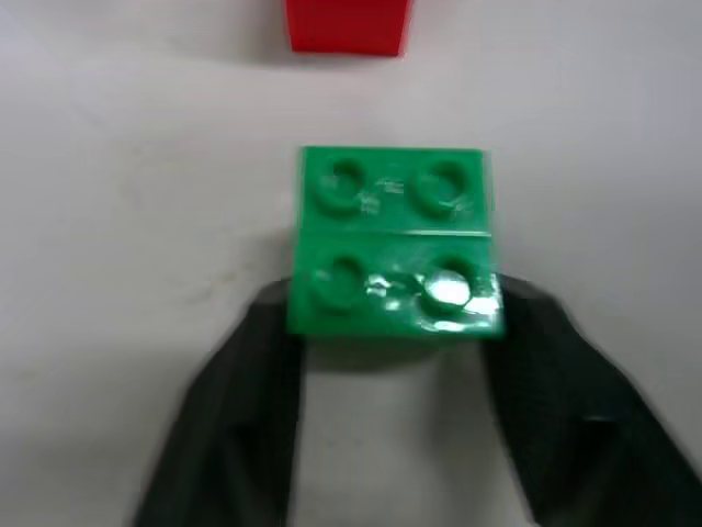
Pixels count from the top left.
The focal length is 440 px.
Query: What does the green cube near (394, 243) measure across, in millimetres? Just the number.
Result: 35
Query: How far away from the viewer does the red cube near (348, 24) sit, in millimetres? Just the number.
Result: 101
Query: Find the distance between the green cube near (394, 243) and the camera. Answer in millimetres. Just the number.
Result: 76
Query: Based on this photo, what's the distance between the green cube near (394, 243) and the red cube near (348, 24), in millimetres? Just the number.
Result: 59
